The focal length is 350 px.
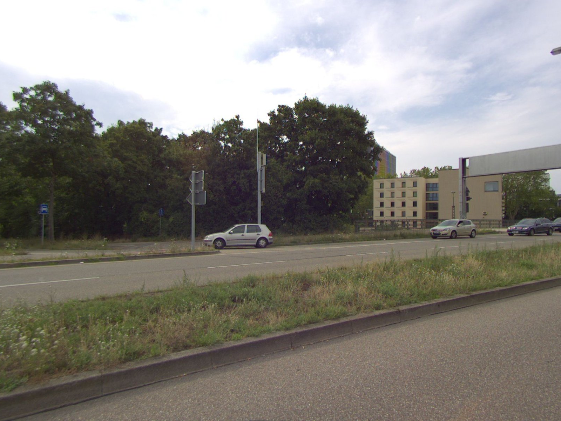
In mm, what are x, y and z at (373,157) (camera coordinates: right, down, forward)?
(8909, -4906, 33826)

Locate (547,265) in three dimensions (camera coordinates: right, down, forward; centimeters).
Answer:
(695, 139, 938)

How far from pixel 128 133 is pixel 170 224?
35.6ft

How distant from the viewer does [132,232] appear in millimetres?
28897

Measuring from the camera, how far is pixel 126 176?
98.3 ft

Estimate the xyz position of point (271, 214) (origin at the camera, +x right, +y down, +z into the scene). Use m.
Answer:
(-0.77, 0.36, 29.34)

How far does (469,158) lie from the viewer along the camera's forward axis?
33.2 metres

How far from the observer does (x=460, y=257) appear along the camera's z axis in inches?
386

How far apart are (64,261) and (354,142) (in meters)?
26.3

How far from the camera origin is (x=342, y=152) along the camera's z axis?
30069 mm

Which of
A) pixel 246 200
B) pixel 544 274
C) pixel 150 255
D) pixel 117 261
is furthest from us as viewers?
pixel 246 200

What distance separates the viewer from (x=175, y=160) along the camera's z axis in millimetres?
30179

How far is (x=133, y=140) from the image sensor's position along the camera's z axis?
31436 millimetres

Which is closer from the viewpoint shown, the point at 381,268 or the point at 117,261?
the point at 381,268

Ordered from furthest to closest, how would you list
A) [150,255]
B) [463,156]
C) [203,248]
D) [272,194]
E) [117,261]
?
1. [463,156]
2. [272,194]
3. [203,248]
4. [150,255]
5. [117,261]

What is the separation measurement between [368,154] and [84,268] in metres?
28.7

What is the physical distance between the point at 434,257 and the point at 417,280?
3236 mm

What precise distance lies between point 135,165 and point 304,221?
54.9ft

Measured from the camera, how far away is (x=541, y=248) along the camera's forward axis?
12982 mm

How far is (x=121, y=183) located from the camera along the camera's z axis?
30002 millimetres

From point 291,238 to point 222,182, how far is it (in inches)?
352

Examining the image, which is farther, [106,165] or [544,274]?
[106,165]

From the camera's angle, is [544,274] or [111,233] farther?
[111,233]
